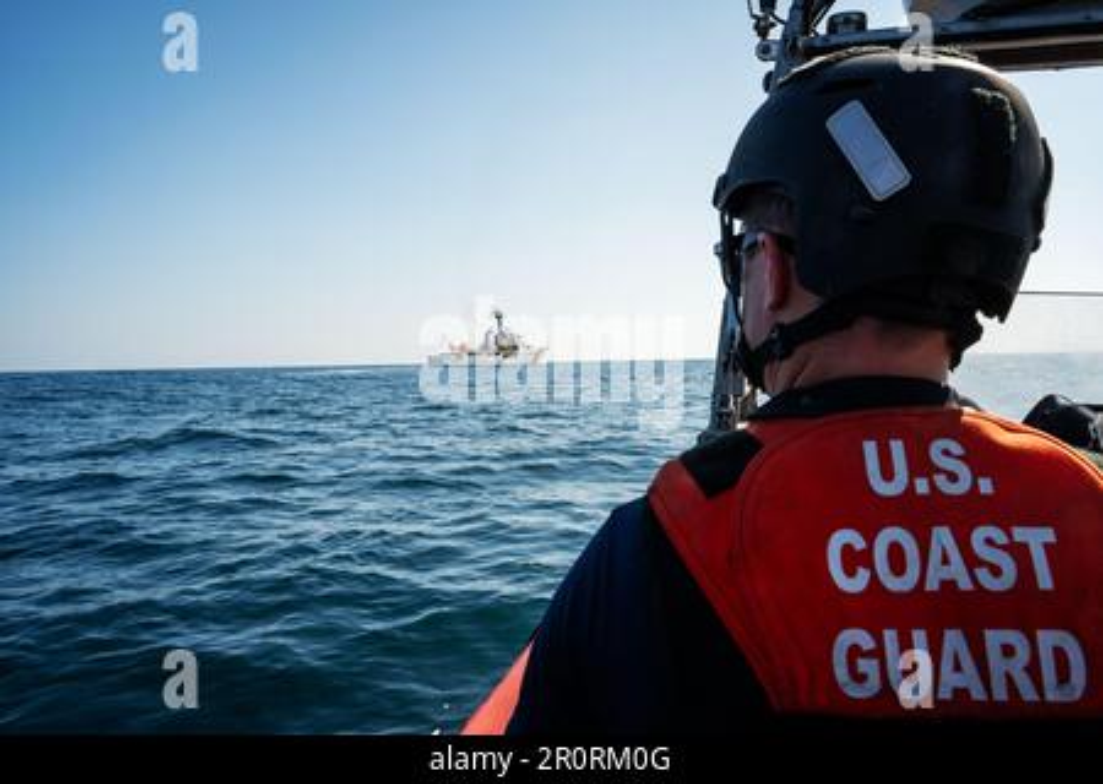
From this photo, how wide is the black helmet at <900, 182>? about 0.250 m
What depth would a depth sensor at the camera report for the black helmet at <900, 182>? about 0.633 m
